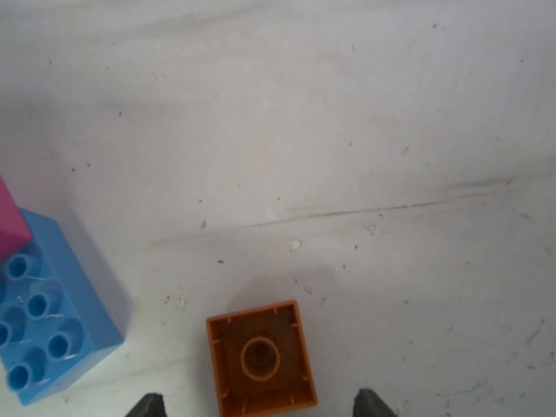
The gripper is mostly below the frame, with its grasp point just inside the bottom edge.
Operator: what correction lines the end effector up with the orange-brown brick? horizontal and vertical
Robot: 0.1 cm to the right / 1.3 cm up
Operator: Compute the distance along the gripper's forward axis from the finger tips to the orange-brown brick.
Robot: 1.4 cm
